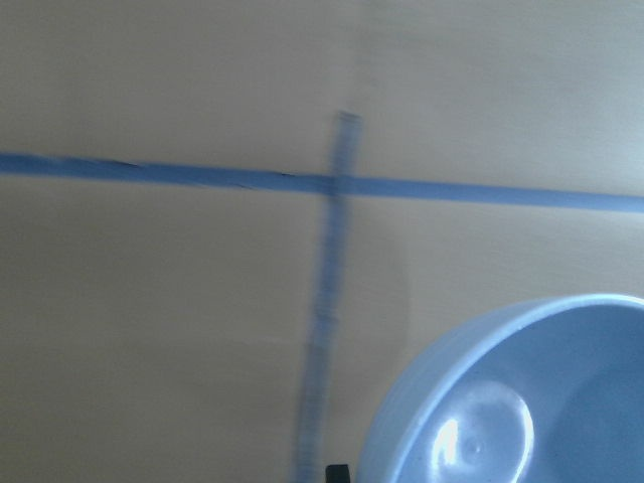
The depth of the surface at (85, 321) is 0.211 metres.
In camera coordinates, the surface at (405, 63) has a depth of 0.249 metres.
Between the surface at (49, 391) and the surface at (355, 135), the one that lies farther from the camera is the surface at (355, 135).
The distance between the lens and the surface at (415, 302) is 0.255 metres.
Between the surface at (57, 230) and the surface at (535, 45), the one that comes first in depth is the surface at (57, 230).
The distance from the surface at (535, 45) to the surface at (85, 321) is 0.281 metres.
